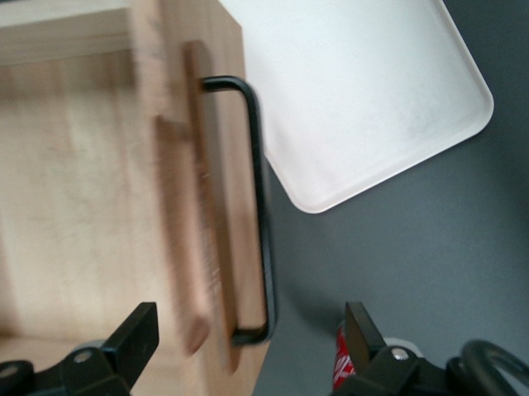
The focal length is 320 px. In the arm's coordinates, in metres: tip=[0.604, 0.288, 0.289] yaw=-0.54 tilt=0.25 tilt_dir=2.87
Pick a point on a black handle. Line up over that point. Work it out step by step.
Black handle: at (262, 206)
Going straight down, the gripper lands at: (271, 268)
Offset right in the image ≈ -0.006 m
Offset up in the image ≈ 0.039 m
Image right, in the arm's axes = (cos(yaw), sin(yaw)) = (cos(-0.54), sin(-0.54)) = (0.858, -0.514)
Image up, in the arm's axes = (-sin(yaw), cos(yaw)) = (0.514, 0.858)
Move = offset right × image right + offset up × image up = -0.006 × (0.858, -0.514) + 0.039 × (0.514, 0.858) = (0.015, 0.037) m
Goal = tip + move = (0.604, 0.288) + (0.015, 0.037) = (0.619, 0.325) m
Length of the move = √(0.015² + 0.037²) = 0.040 m
Lined up before moving (within 0.02 m)? 0.040 ≥ 0.02, so no
